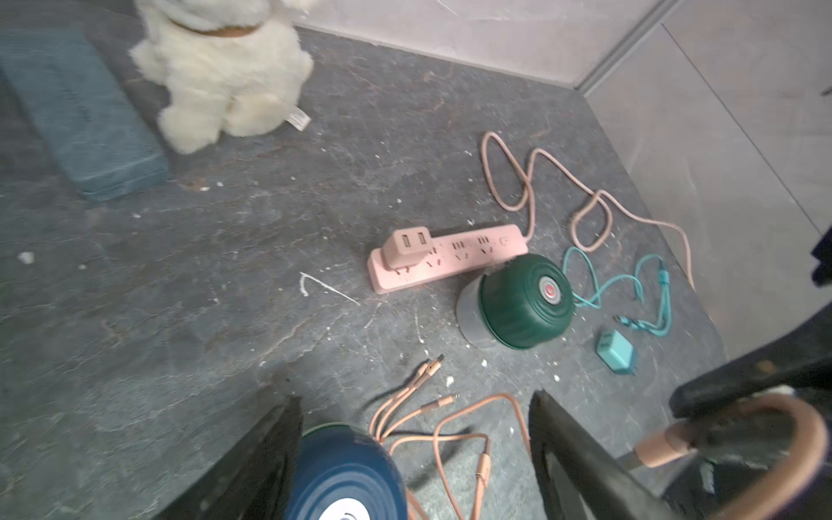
- Moving the gripper 9 centimeters ahead, are its fingertips carried past the pink plug cube seen at (x=408, y=245)? Answer yes or no.
- No
- Find the dome seen at (x=343, y=477) in the image. Is the dark green meat grinder seen at (x=518, y=302) to the right or left of it?
- Right
- Which direction should the gripper move sideways to give the pink power strip seen at (x=449, y=256) a wide berth?
- Left
- Please state how far the dome seen at (x=343, y=477) has to travel left/right, up/down and forward/back, in directions relative to the camera, to get to the pink plug cube seen at (x=408, y=245). (Unit: cm)
- Right by 3.3 centimeters, then up by 12.1 centimeters, then forward by 12.4 centimeters
- So if the arm pushes the gripper 11 centimeters forward, do the fingertips end up past the dark green meat grinder seen at (x=518, y=302) or not? Answer yes or no.
- No
- Which way does the pink power strip seen at (x=449, y=256) have to go in the picture to reach the dome seen at (x=343, y=477)? Up or down?
- Down
- The pink power strip seen at (x=449, y=256) doesn't move, so does the dome seen at (x=343, y=477) have to travel farther from the camera or closer to the camera to get to it?
- Farther
- For the dome seen at (x=343, y=477) to reach the dark green meat grinder seen at (x=518, y=302), which vertical direction in the image does it need to move?
- Up
